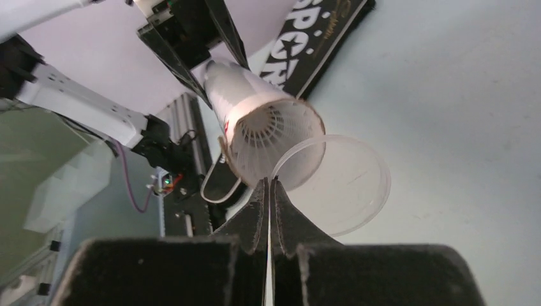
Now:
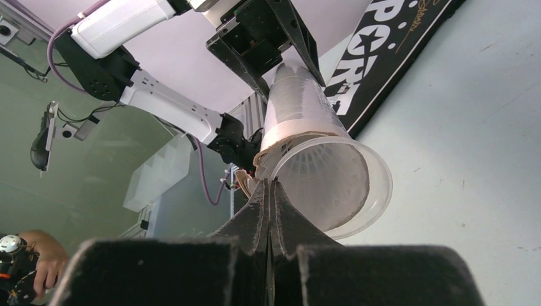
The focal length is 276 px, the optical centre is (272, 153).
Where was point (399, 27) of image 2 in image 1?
[316, 35]
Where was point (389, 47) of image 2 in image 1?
[308, 52]
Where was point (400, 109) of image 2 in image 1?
[320, 108]
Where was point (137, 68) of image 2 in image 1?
[39, 61]
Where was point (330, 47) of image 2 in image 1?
[255, 51]
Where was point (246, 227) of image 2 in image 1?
on the gripper
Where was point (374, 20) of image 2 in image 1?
[293, 28]
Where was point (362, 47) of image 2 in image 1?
[284, 52]
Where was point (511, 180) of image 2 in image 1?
[407, 163]
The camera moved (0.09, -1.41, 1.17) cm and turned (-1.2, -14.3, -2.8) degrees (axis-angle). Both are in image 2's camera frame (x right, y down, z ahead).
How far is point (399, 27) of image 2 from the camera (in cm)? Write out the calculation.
Match in image 1: (316, 35)
Lens distortion: small
With the camera's turn undone = (316, 35) rotated by (1.2, 14.3, 2.8) degrees = (399, 23)
Disparity in y = 23 - 27 = -4 px, too small to triangulate
Depth: about 60.8 cm
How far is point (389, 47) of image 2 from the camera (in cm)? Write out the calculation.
Match in image 1: (308, 52)
Lens distortion: small
With the camera's turn undone = (308, 52) rotated by (1.2, 14.3, 2.8) degrees = (388, 42)
Disparity in y = 42 - 47 = -5 px, too small to triangulate
Depth: about 59.5 cm
